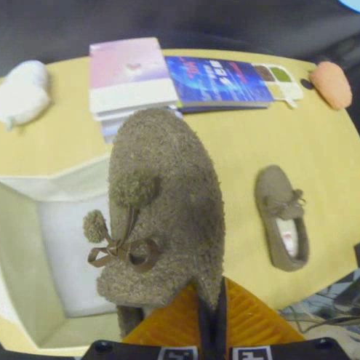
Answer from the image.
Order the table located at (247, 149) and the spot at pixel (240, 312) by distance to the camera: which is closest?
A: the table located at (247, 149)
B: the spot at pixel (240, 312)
B

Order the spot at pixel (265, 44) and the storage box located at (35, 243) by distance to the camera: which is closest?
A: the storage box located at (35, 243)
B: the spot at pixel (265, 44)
A

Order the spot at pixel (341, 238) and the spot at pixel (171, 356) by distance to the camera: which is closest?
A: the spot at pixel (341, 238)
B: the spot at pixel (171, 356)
B

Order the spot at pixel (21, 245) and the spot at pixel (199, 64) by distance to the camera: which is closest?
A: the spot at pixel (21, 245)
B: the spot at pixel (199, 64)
A

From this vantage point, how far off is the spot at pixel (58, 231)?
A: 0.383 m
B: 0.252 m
A

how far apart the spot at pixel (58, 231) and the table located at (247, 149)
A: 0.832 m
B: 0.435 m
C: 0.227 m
B

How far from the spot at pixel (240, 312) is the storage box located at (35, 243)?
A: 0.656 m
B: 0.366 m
B

